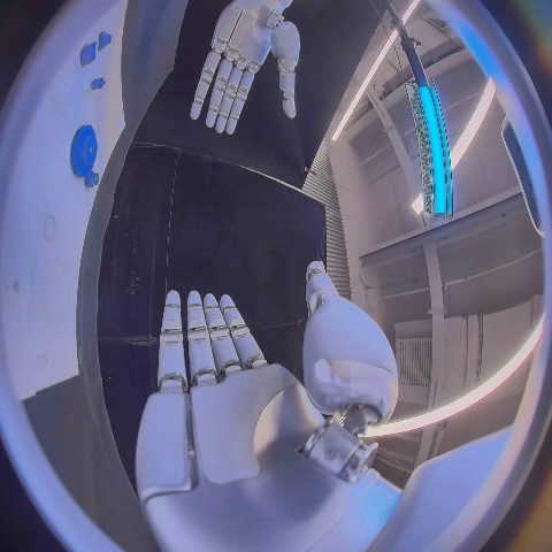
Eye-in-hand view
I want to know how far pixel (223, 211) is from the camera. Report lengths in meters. 0.825 m.
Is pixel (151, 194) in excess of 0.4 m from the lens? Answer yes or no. Yes.
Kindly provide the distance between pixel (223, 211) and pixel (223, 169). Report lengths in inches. 8.6 in.
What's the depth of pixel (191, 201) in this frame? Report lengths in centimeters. 73.0 cm.
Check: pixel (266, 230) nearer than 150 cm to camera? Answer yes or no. Yes.
